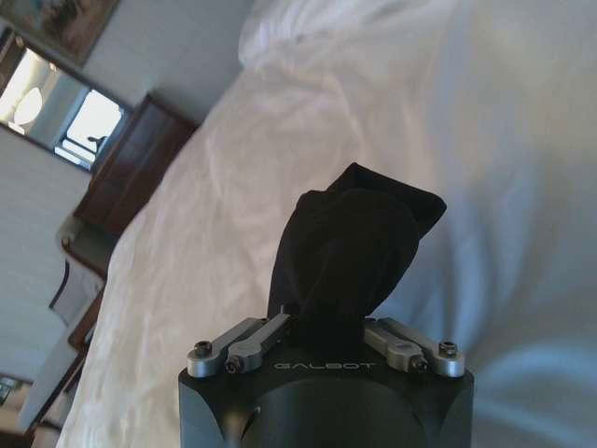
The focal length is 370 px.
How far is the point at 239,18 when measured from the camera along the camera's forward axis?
10.182 feet

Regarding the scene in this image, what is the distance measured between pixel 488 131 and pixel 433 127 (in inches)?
2.02

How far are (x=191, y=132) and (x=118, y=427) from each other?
2660mm

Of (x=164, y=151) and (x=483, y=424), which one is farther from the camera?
(x=164, y=151)

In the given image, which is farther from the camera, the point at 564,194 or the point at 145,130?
the point at 145,130

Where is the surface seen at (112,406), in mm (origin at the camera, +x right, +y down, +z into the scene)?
(-295, 291, 589)

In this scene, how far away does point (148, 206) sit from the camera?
1379 mm

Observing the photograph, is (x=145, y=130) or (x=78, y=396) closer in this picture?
(x=78, y=396)

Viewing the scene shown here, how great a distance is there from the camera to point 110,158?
111.51 inches

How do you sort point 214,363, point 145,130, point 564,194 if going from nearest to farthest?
point 214,363 < point 564,194 < point 145,130

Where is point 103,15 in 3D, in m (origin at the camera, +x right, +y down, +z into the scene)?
(-1.500, -1.667, 2.845)

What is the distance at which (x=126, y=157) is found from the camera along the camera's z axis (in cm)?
286.1

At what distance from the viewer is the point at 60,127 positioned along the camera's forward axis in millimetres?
3028

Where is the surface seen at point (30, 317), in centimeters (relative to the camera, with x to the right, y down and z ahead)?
(-260.2, 89.3, 357.8)

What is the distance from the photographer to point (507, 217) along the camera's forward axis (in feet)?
0.753

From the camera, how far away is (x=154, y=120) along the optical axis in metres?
2.821

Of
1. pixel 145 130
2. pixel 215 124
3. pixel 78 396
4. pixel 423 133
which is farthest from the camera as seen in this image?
pixel 145 130

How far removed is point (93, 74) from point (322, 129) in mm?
3183

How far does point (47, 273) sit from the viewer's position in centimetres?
347.0

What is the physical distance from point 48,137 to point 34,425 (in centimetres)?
251.1

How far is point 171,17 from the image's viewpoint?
2.984 metres

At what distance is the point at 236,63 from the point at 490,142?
331.9cm

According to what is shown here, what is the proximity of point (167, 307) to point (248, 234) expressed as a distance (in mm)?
226
